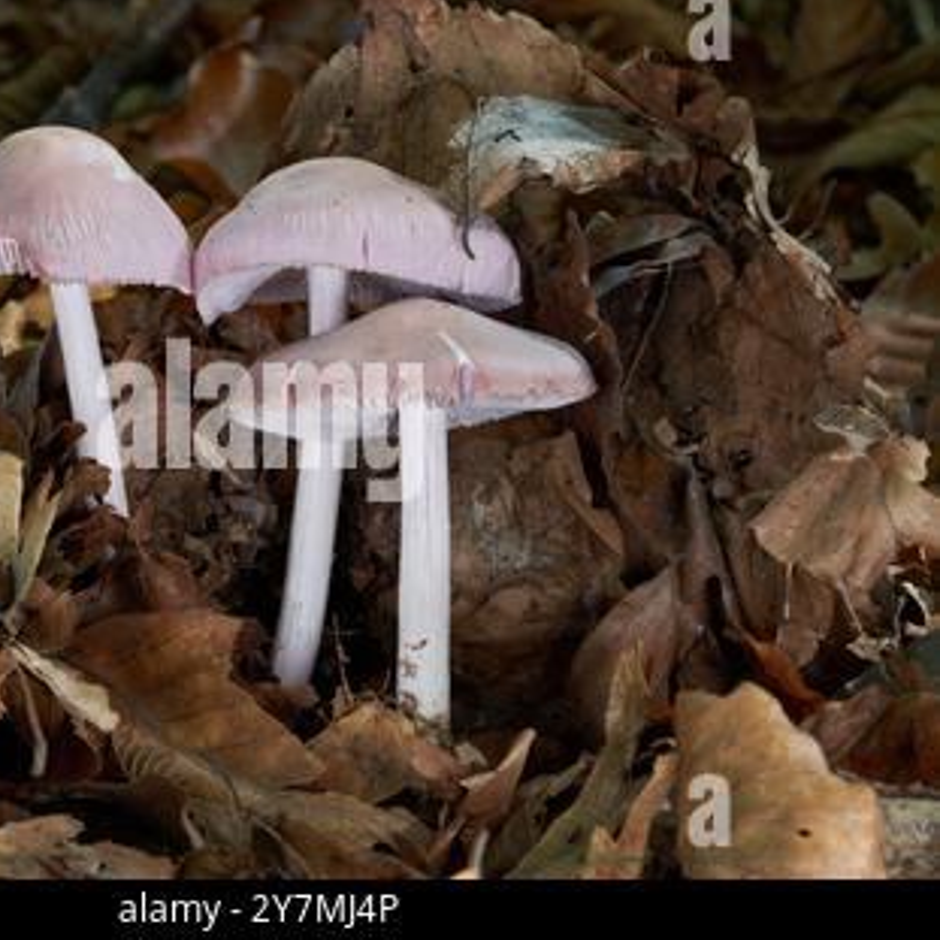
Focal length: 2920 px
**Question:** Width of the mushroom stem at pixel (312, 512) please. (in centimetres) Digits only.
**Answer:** 0.6

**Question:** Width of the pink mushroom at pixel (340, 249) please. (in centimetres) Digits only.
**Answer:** 4.1

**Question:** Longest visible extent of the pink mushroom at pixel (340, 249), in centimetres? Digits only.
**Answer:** 6.8

